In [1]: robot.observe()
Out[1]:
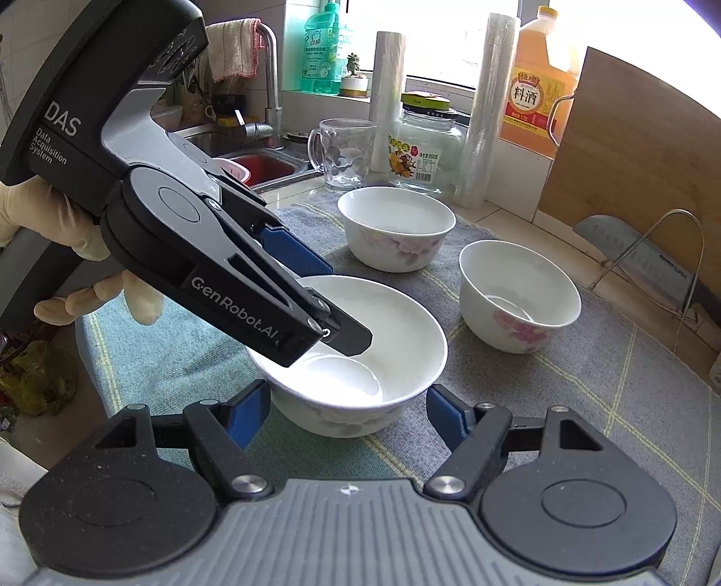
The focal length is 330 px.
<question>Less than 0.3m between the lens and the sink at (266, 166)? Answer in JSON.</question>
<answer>{"estimate": false}</answer>
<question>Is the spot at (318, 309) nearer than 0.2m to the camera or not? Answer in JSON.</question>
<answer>{"estimate": true}</answer>
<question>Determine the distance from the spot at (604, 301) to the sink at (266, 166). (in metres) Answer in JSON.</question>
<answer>{"estimate_m": 0.615}</answer>
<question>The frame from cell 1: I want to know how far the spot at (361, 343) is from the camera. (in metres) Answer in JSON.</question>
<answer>{"estimate_m": 0.160}</answer>
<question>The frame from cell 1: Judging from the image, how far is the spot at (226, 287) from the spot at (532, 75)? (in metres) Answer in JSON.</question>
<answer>{"estimate_m": 0.509}</answer>
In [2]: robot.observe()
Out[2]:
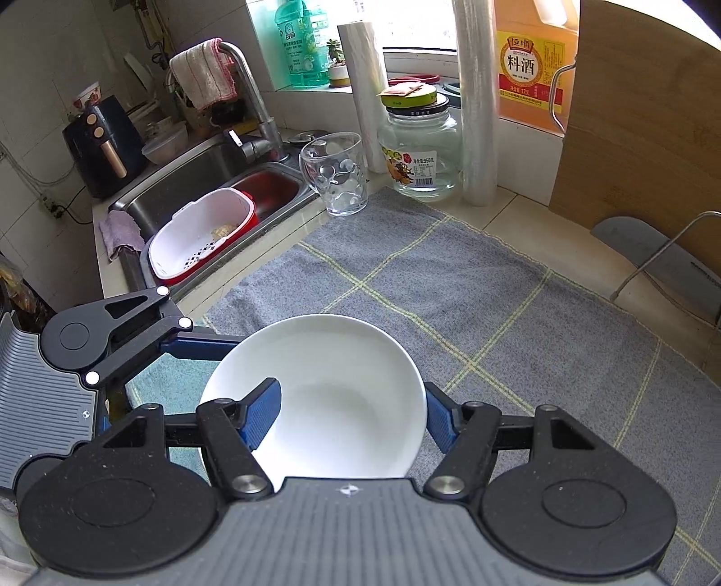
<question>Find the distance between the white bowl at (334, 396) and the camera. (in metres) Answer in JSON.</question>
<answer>{"estimate_m": 0.158}</answer>
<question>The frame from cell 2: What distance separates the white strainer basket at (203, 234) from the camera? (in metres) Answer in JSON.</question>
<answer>{"estimate_m": 0.603}</answer>
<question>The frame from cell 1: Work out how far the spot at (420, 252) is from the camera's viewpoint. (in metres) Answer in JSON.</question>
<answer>{"estimate_m": 0.283}</answer>
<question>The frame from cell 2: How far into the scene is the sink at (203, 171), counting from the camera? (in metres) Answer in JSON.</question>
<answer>{"estimate_m": 0.874}</answer>
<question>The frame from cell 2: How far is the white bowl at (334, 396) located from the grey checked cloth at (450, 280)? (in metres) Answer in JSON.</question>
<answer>{"estimate_m": 0.225}</answer>
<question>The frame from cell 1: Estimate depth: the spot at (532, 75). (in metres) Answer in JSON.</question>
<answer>{"estimate_m": 0.340}</answer>
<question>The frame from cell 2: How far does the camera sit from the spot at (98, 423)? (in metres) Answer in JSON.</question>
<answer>{"estimate_m": 0.111}</answer>
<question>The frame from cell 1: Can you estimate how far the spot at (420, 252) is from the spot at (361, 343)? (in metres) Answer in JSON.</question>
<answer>{"estimate_m": 0.150}</answer>
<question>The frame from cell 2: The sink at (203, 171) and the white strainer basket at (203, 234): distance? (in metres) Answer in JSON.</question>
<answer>{"estimate_m": 0.406}</answer>
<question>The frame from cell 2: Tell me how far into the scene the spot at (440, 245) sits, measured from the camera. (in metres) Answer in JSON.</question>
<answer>{"estimate_m": 0.377}</answer>
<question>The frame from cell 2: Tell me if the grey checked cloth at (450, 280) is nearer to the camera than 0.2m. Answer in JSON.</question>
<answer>{"estimate": false}</answer>
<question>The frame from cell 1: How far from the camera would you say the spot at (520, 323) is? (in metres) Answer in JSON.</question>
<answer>{"estimate_m": 0.205}</answer>
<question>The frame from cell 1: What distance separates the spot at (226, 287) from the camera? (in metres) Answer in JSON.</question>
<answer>{"estimate_m": 0.093}</answer>
